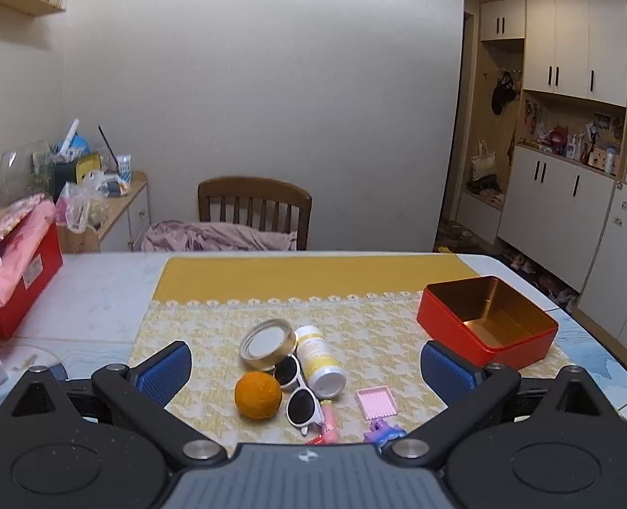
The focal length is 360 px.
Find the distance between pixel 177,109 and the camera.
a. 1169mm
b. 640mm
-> a
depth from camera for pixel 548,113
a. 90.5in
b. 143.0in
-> a
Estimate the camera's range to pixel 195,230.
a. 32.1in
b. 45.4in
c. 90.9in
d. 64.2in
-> b
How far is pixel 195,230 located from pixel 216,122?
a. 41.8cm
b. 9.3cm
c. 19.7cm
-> a
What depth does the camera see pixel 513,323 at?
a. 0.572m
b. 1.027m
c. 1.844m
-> a
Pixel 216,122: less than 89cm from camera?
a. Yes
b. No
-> b
